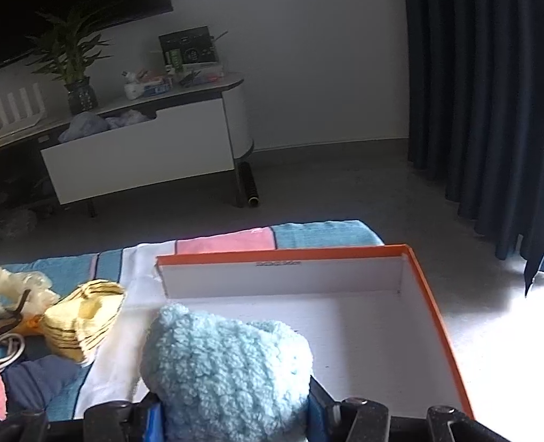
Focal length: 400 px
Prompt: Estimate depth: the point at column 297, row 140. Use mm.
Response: 1710 millimetres

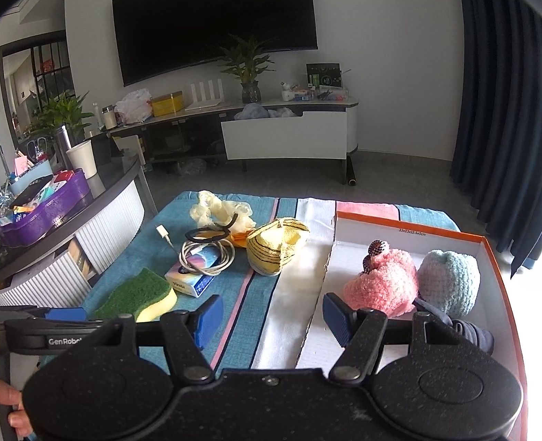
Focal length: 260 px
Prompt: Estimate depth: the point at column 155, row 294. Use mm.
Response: 278 millimetres

